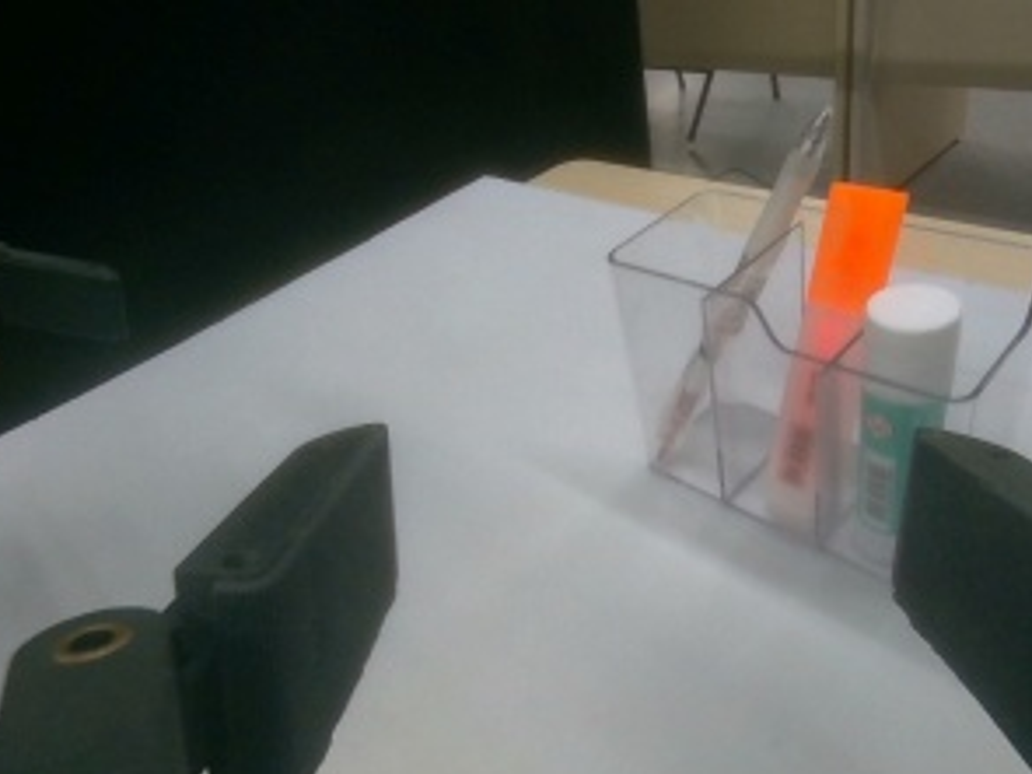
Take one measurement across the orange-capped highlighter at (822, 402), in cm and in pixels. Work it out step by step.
True span: about 12.2 cm
Opposite edges: (795, 531), (870, 186)
Span in the image = sqrt((870 - 795)^2 + (531 - 186)^2) = 353 px
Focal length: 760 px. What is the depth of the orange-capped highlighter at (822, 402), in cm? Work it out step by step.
Depth = focal length * true span / span in the image = 760 * 12.2 / 353 = 26.3 cm
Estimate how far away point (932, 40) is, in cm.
152.7
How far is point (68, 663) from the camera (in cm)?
5.7
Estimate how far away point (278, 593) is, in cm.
6.4
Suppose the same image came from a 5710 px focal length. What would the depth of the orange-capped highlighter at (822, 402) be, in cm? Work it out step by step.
Depth = focal length * true span / span in the image = 5710 * 12.2 / 353 = 197.3 cm
